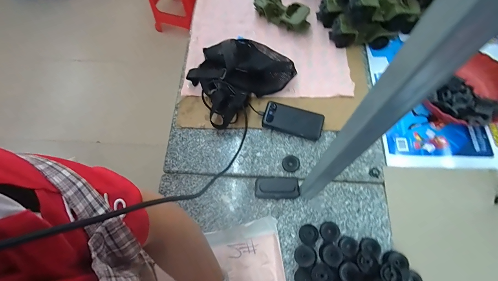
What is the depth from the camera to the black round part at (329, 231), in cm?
56.9
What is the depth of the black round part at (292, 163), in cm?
62.4
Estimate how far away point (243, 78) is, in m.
0.628
